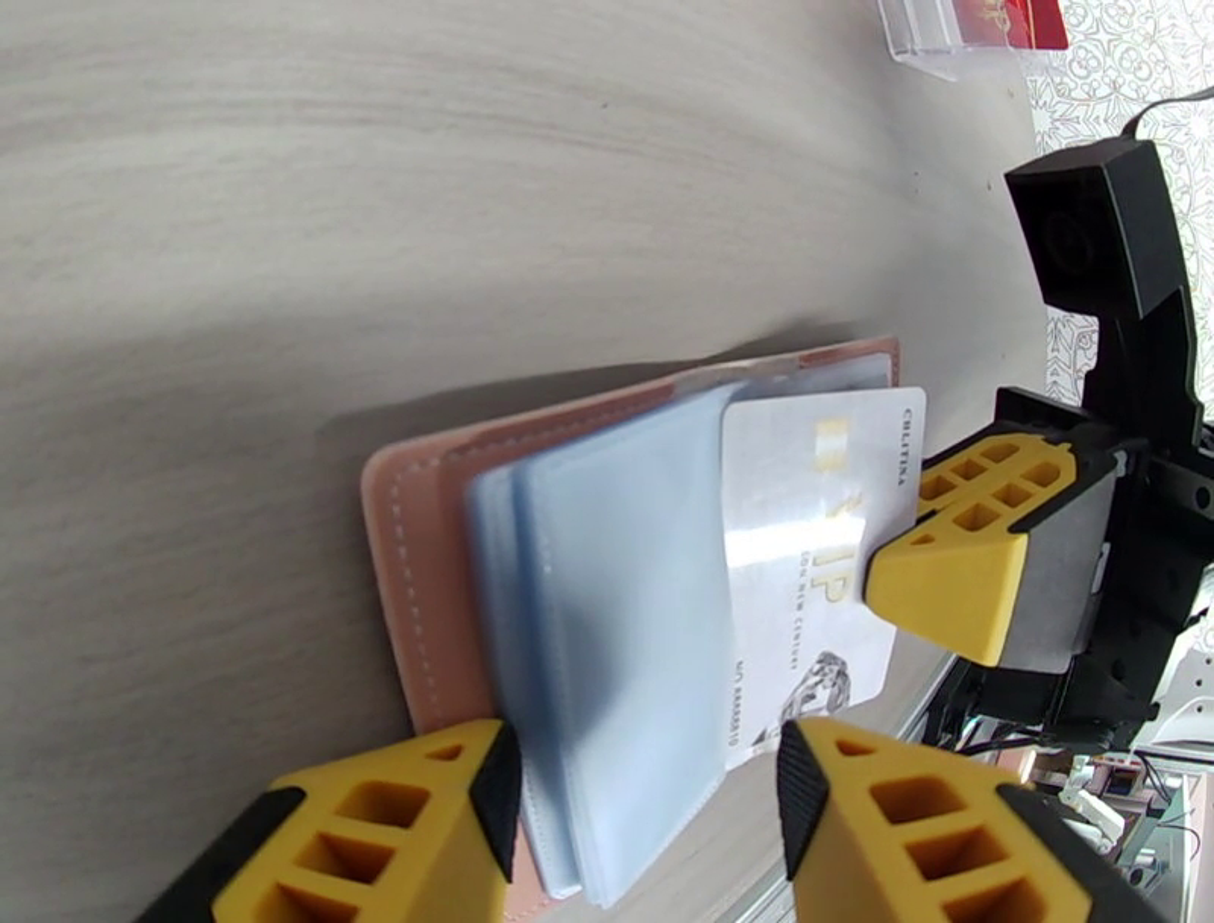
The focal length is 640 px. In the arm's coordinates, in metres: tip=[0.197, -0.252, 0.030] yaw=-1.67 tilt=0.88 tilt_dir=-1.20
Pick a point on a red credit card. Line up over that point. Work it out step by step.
Red credit card: pixel (1022, 23)
Where the gripper would land: (589, 737)
Error right in the picture ≈ 0.196 m
Error up in the picture ≈ 0.220 m
Picture right, in the arm's axes = (cos(yaw), sin(yaw)) = (cos(-1.67), sin(-1.67)) = (-0.099, -0.995)
Picture up, in the arm's axes = (-sin(yaw), cos(yaw)) = (0.995, -0.099)
Move = error right * picture right + error up * picture up = 0.196 * (-0.099, -0.995) + 0.220 * (0.995, -0.099) = (0.199, -0.217) m
Target = tip + move = (0.197, -0.252) + (0.199, -0.217) = (0.396, -0.469) m
Distance to move = sqrt(0.199^2 + (-0.217)^2) = 0.294 m
Lined up before moving (within 0.02 m)? 0.294 >= 0.02, so no
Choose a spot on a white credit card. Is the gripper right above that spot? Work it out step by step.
White credit card: pixel (820, 469)
Where the gripper would land: (589, 737)
Error right in the picture ≈ 0.057 m
Error up in the picture ≈ 0.040 m
Picture right, in the arm's axes = (cos(yaw), sin(yaw)) = (cos(-1.67), sin(-1.67)) = (-0.099, -0.995)
Picture up, in the arm's axes = (-sin(yaw), cos(yaw)) = (0.995, -0.099)
Move = error right * picture right + error up * picture up = 0.057 * (-0.099, -0.995) + 0.040 * (0.995, -0.099) = (0.034, -0.061) m
Target = tip + move = (0.197, -0.252) + (0.034, -0.061) = (0.231, -0.313) m
Distance to move = sqrt(0.034^2 + (-0.061)^2) = 0.070 m
Lined up (within 0.02 m)? 0.070 >= 0.02, so no
